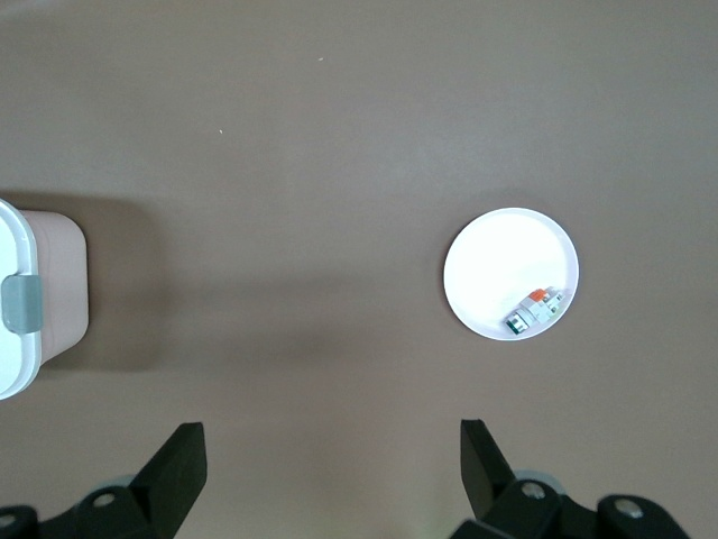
The white plate measures 0.185 metres across.
